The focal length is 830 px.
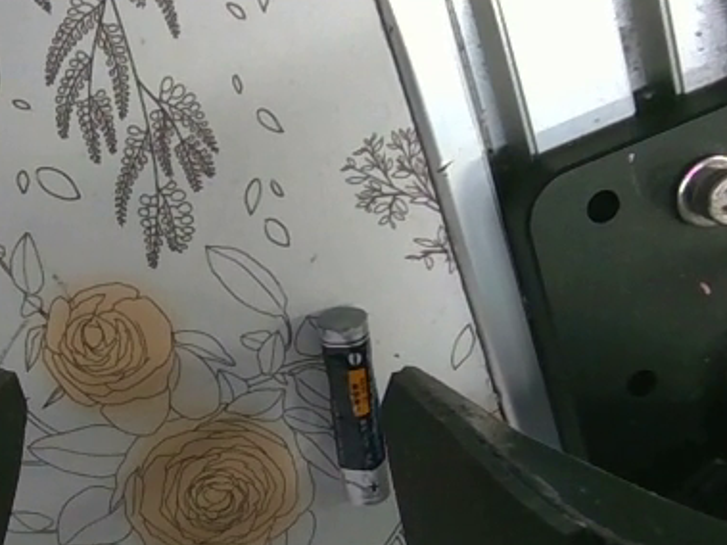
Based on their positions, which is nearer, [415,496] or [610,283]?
[415,496]

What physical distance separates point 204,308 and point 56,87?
5.0 cm

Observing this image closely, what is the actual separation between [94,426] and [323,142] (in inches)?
2.88

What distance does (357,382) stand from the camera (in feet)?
0.562

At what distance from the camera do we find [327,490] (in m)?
0.183

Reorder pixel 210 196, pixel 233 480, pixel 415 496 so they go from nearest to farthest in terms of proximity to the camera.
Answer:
pixel 415 496
pixel 210 196
pixel 233 480

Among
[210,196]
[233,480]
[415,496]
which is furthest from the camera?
[233,480]

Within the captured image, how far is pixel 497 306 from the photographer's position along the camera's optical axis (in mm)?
179

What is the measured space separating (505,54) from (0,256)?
0.332 feet

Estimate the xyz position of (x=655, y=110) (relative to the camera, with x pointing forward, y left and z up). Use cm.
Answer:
(17.2, -5.4, 3.1)

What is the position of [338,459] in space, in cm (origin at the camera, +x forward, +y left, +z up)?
(18.0, 0.6, -4.0)

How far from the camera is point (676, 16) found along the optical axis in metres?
0.168

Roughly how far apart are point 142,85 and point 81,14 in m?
0.016

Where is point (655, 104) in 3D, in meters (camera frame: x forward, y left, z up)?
(0.173, -0.055, 0.032)

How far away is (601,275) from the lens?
17.3cm

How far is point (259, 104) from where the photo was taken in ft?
0.497

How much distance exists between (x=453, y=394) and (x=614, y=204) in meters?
0.059

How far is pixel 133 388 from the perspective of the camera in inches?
6.41

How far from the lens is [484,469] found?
10.1 centimetres

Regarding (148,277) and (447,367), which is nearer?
(148,277)

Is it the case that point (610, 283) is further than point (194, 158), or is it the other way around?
point (610, 283)

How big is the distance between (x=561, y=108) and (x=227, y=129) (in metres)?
0.064

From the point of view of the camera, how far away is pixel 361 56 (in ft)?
0.505
